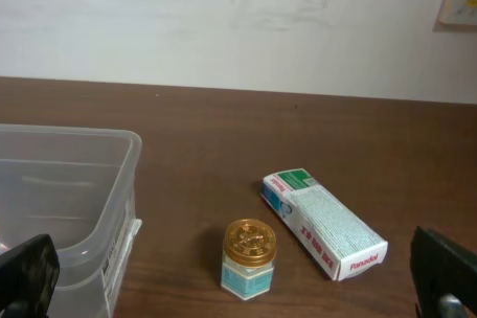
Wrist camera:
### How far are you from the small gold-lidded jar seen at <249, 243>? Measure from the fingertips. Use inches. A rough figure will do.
6 in.

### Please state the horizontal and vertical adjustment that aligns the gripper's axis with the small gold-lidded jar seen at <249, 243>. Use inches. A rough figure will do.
1 in to the right / 4 in down.

